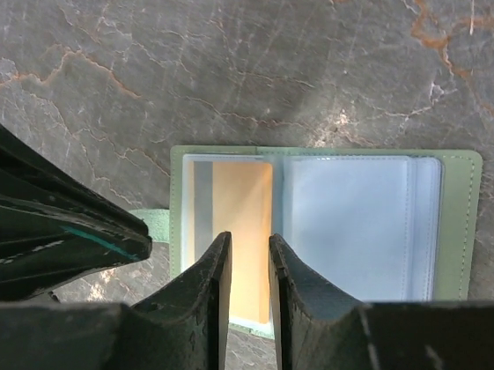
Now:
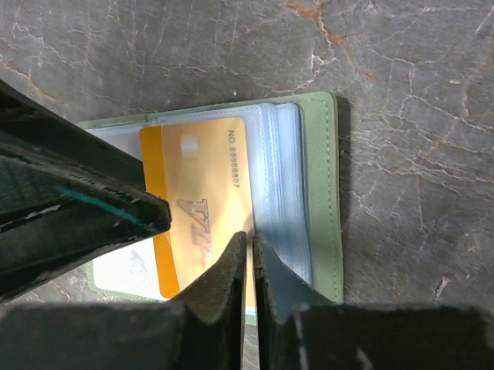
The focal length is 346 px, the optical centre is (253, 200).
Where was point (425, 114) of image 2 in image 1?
out of view
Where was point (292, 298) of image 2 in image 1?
on the gripper
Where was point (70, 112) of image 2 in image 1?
[153, 110]
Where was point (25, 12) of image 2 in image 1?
[115, 8]
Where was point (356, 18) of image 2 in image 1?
[483, 55]
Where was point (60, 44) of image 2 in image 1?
[150, 42]
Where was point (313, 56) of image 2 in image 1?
[432, 85]
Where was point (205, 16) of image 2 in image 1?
[320, 34]
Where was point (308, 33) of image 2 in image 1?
[430, 63]
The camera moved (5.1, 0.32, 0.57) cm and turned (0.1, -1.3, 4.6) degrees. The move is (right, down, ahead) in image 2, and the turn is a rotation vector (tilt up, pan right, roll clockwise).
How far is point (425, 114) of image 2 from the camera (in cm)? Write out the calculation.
In image 1: out of view, so can't triangulate
Depth by eye ≈ 12.2 cm
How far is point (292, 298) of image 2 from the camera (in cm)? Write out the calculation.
In image 1: it moves with the camera, so can't triangulate
Depth by eye ≈ 8.1 cm
